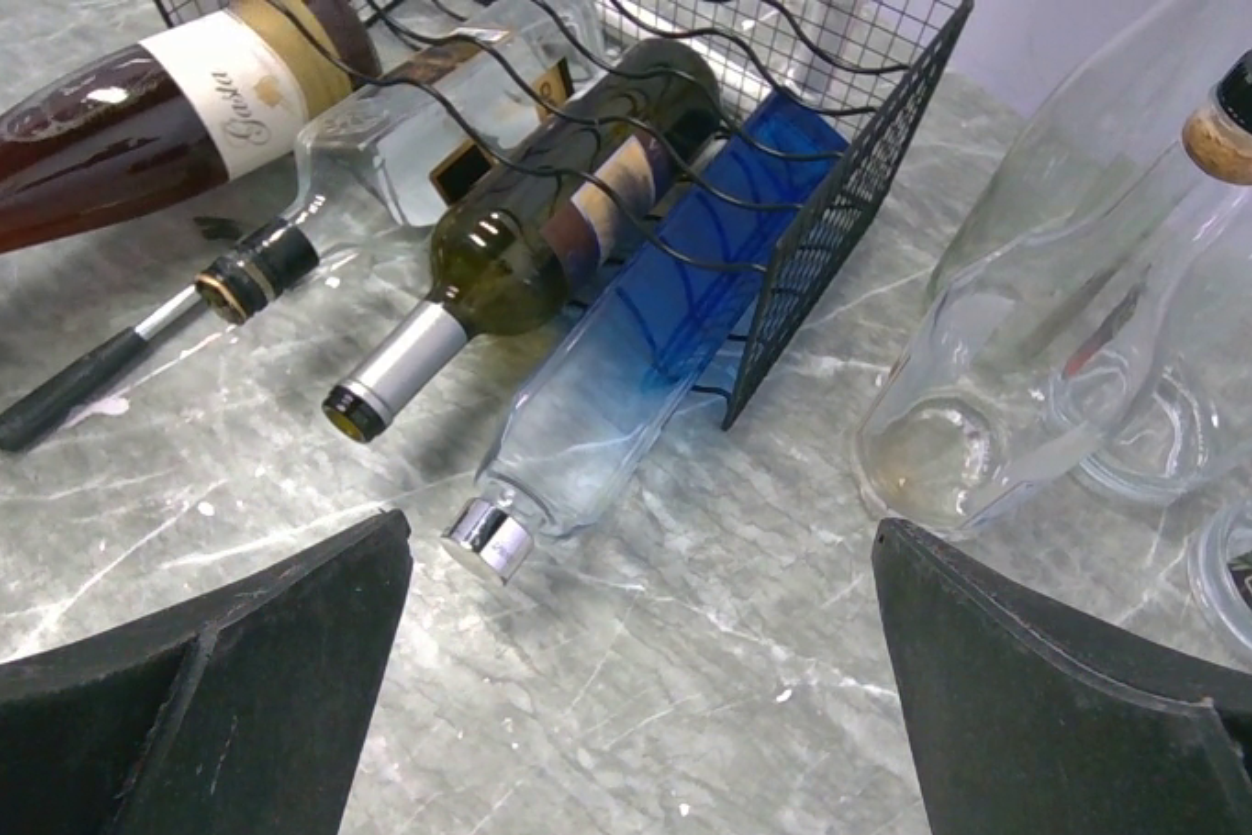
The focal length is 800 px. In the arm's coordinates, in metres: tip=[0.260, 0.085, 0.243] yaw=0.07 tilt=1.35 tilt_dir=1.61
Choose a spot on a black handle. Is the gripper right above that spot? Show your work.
Black handle: at (39, 411)
Going straight down, the gripper lands at: (604, 718)
Gap right in the picture ≈ -0.283 m
Gap up in the picture ≈ 0.137 m
Picture right, in the arm's axes = (cos(yaw), sin(yaw)) = (cos(0.07), sin(0.07)) = (0.998, 0.070)
Picture up, in the arm's axes = (-sin(yaw), cos(yaw)) = (-0.070, 0.998)
Move = gap right × picture right + gap up × picture up = -0.283 × (0.998, 0.070) + 0.137 × (-0.070, 0.998) = (-0.292, 0.117) m
Goal = tip + move = (0.260, 0.085) + (-0.292, 0.117) = (-0.032, 0.202) m
Length of the move = √((-0.292)² + 0.117²) = 0.315 m
Lined up (within 0.02 m)? 0.315 ≥ 0.02, so no
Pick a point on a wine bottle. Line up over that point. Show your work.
Wine bottle: at (186, 109)
Going straight down, the gripper lands at: (604, 718)
Gap right in the picture ≈ -0.223 m
Gap up in the picture ≈ 0.277 m
Picture right, in the arm's axes = (cos(yaw), sin(yaw)) = (cos(0.07), sin(0.07)) = (0.998, 0.070)
Picture up, in the arm's axes = (-sin(yaw), cos(yaw)) = (-0.070, 0.998)
Move = gap right × picture right + gap up × picture up = -0.223 × (0.998, 0.070) + 0.277 × (-0.070, 0.998) = (-0.242, 0.261) m
Goal = tip + move = (0.260, 0.085) + (-0.242, 0.261) = (0.018, 0.346) m
Length of the move = √((-0.242)² + 0.261²) = 0.356 m
Lined up before moving (within 0.02 m)? 0.356 ≥ 0.02, so no
